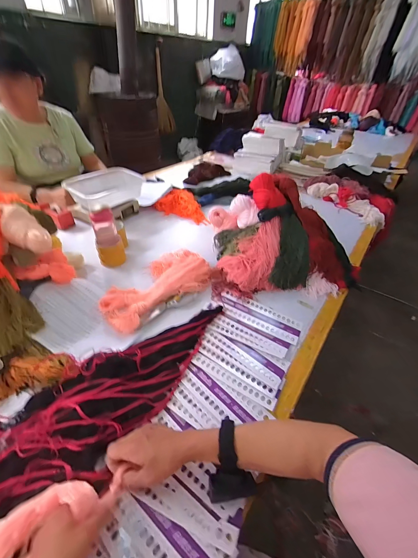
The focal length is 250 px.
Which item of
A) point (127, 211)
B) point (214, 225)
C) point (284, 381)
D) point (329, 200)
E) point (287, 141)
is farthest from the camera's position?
point (287, 141)

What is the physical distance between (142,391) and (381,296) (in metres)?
1.933

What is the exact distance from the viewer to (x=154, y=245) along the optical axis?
0.976 meters

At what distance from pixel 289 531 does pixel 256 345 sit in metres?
0.740

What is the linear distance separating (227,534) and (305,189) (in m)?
1.495

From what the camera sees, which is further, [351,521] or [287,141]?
[287,141]

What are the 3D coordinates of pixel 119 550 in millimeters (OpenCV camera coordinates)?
(-127, 385, 353)

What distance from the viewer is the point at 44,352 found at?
22.38 inches

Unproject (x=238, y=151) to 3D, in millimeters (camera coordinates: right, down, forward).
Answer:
(201, -870, 1697)

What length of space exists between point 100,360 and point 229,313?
13.39 inches

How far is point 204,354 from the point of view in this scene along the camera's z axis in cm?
59.0

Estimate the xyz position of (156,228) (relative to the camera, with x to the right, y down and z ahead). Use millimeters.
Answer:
(-225, -215, 1065)

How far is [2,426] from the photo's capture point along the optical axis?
1.493 feet

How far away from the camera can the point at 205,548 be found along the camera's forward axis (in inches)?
13.98

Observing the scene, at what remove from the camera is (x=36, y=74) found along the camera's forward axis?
1.048 m

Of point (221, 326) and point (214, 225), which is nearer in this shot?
point (221, 326)

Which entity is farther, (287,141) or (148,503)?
(287,141)

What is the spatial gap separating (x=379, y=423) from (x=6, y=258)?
1.566 metres

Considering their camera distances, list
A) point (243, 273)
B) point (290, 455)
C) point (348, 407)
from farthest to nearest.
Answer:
point (348, 407), point (243, 273), point (290, 455)

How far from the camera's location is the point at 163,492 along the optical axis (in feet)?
1.302

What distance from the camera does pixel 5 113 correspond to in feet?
3.463

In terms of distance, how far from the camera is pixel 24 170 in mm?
1163

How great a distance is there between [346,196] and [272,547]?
1.549 metres
